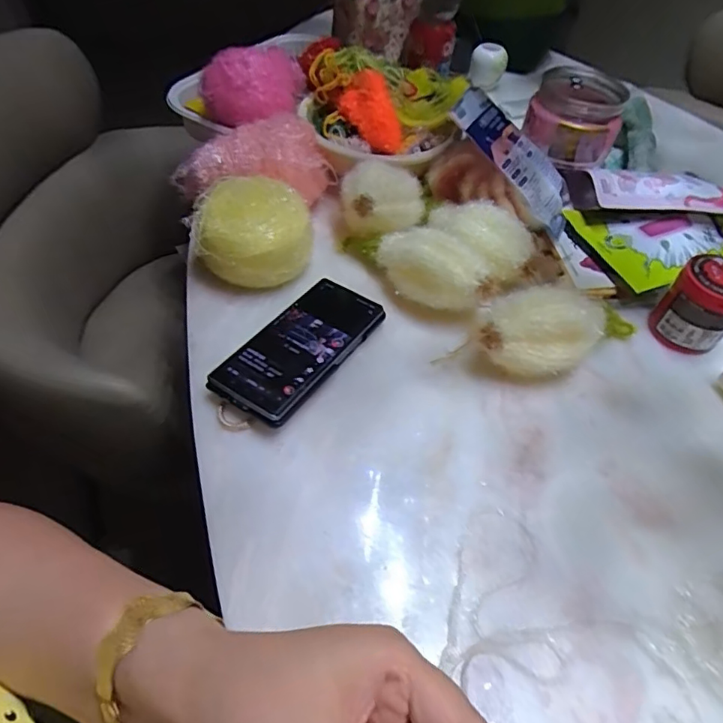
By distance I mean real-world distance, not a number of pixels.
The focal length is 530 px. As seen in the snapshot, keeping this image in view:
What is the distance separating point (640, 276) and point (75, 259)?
80.4cm

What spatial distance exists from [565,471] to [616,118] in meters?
0.428

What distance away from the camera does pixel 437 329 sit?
1.659ft

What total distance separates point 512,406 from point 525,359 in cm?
4.3

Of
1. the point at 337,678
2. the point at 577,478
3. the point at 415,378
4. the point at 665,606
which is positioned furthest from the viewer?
the point at 415,378

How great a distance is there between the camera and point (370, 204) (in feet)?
1.718

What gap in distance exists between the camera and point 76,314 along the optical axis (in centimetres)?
90.4

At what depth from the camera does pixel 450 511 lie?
39.1cm

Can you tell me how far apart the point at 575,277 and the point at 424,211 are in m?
0.173

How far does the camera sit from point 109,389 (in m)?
0.571

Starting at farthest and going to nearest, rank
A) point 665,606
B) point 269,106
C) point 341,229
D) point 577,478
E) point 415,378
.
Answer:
point 269,106, point 341,229, point 415,378, point 577,478, point 665,606

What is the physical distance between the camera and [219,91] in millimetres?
623

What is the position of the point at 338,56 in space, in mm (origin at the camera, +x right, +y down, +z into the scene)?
(-27, -362, 624)

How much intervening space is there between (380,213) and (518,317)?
185 millimetres

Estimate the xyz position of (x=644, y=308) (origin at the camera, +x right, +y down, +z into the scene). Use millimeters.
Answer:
(291, -54, 539)

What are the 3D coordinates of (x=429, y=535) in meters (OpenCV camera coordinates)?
(0.049, 0.125, 0.377)

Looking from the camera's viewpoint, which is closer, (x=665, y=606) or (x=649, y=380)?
(x=665, y=606)

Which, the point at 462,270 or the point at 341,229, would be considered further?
the point at 341,229

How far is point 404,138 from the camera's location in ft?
1.972

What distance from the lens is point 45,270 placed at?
835 mm

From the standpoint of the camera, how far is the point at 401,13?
0.826 meters

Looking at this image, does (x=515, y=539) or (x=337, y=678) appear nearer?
(x=337, y=678)
